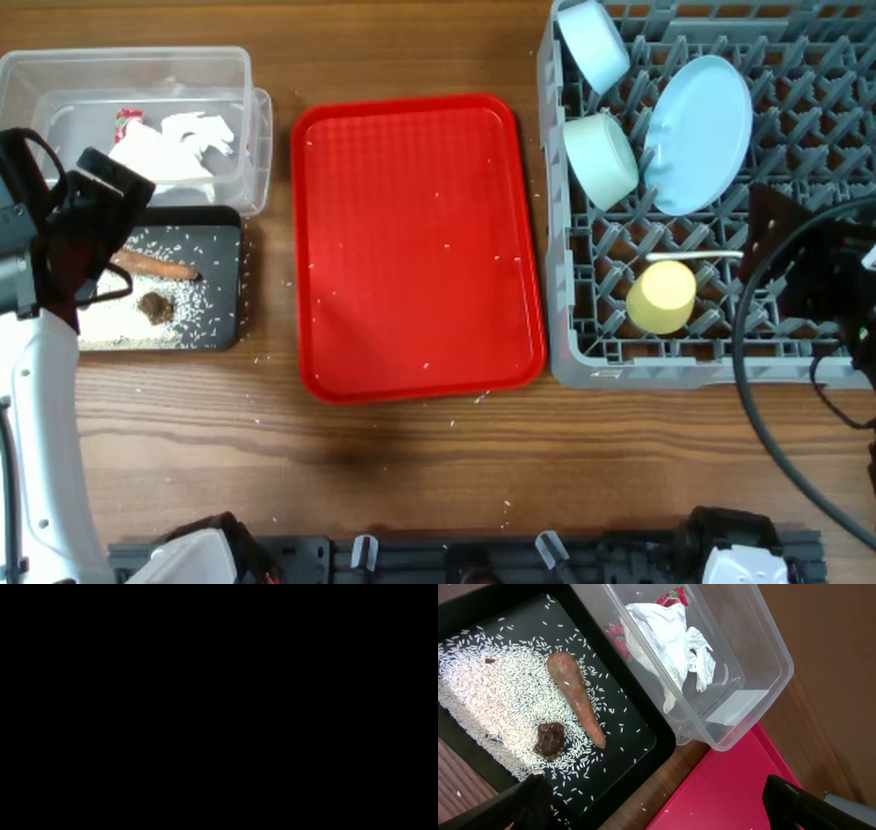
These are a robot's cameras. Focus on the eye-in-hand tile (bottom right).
The gripper's remaining advance to be level with the black tray at (637, 730) is 19.9 cm.
The sideways correction needed to align the end effector with the black tray at (637, 730) is 2.8 cm left.
